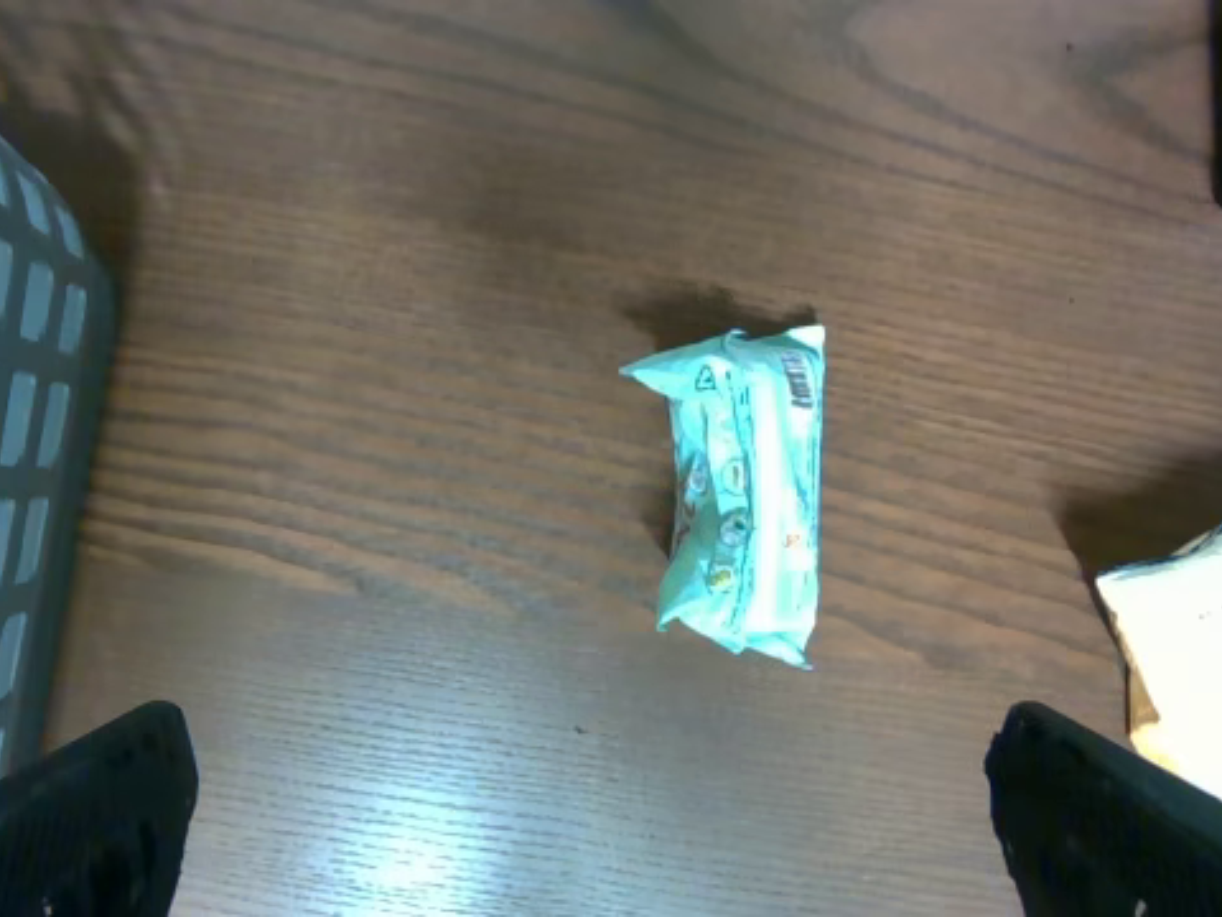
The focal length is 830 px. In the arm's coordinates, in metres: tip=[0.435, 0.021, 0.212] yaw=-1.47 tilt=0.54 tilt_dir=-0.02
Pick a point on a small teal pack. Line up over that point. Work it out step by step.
Small teal pack: at (739, 383)
Where the gripper would land: (535, 596)
Gap right in the picture ≈ 0.066 m
Gap up in the picture ≈ 0.076 m
Picture right, in the arm's axes = (cos(yaw), sin(yaw)) = (cos(-1.47), sin(-1.47)) = (0.101, -0.995)
Picture up, in the arm's axes = (-sin(yaw), cos(yaw)) = (0.995, 0.101)
Move = gap right × picture right + gap up × picture up = 0.066 × (0.101, -0.995) + 0.076 × (0.995, 0.101) = (0.082, -0.058) m
Target = tip + move = (0.435, 0.021) + (0.082, -0.058) = (0.517, -0.037) m
Distance to move = √(0.082² + (-0.058)²) = 0.100 m
Lined up before moving (within 0.02 m)? 0.100 ≥ 0.02, so no
